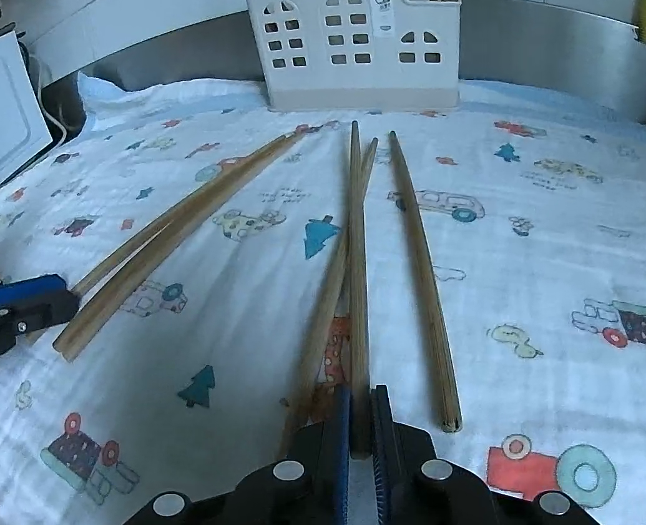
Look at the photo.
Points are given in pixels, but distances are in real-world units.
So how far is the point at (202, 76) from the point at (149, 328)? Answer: About 42.3 cm
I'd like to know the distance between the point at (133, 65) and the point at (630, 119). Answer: About 66.3 cm
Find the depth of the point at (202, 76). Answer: About 46.7 cm
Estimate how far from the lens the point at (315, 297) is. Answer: About 16.6 cm
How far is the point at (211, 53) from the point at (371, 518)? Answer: About 52.3 cm
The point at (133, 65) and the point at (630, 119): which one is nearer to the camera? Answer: The point at (630, 119)
